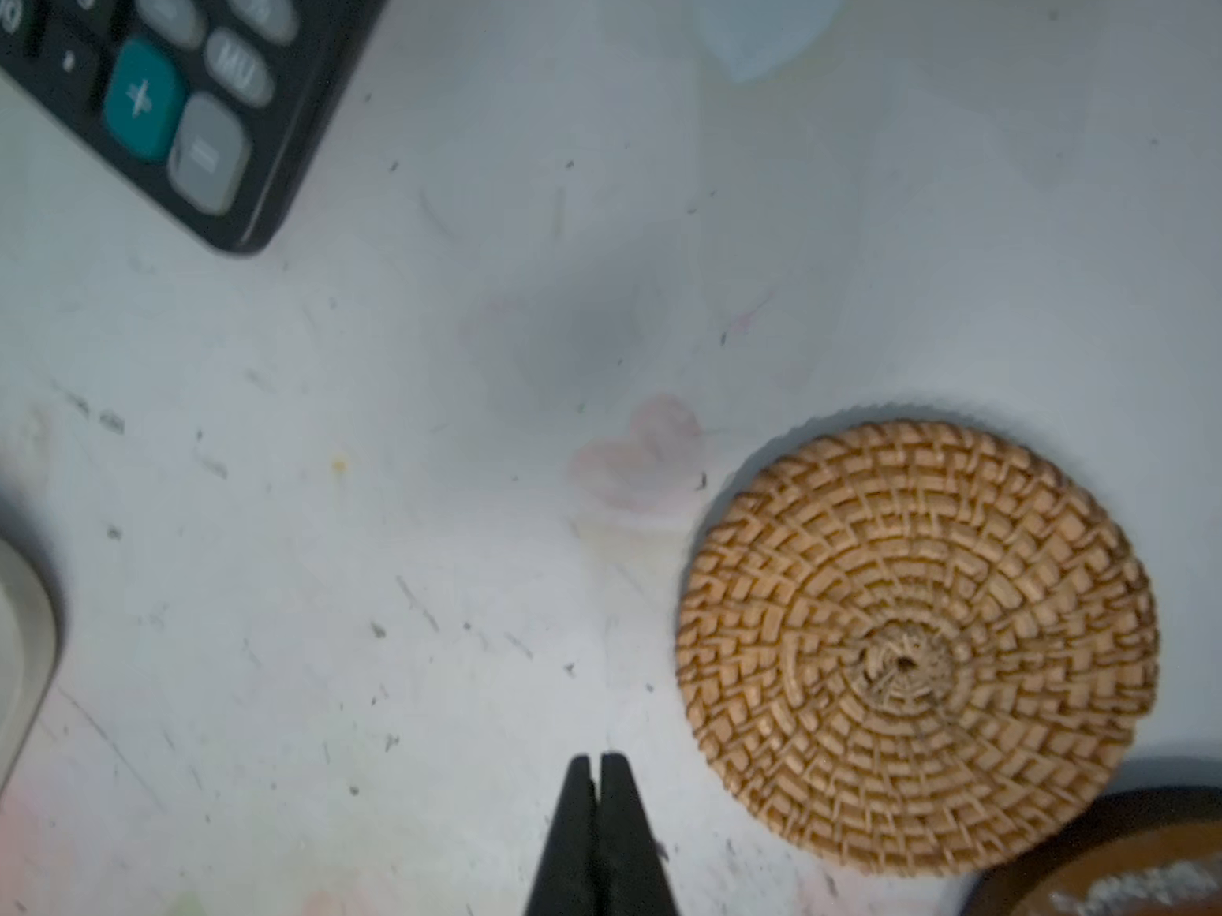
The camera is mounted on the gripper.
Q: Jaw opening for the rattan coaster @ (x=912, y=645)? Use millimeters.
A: Approx. 109 millimeters.
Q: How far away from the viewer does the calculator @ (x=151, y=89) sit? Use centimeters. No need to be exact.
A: Approx. 13 centimeters.
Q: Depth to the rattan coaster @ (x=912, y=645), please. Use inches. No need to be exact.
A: Approx. 5 inches.
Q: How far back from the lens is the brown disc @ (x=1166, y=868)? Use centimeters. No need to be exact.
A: Approx. 12 centimeters.
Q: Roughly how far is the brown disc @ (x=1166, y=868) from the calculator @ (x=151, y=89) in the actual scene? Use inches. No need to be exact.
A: Approx. 12 inches.
